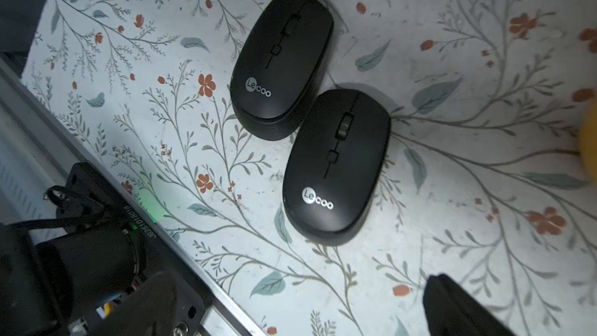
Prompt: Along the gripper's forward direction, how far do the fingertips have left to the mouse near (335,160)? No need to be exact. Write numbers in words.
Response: Three inches.

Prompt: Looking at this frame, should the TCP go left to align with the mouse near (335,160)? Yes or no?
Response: No.

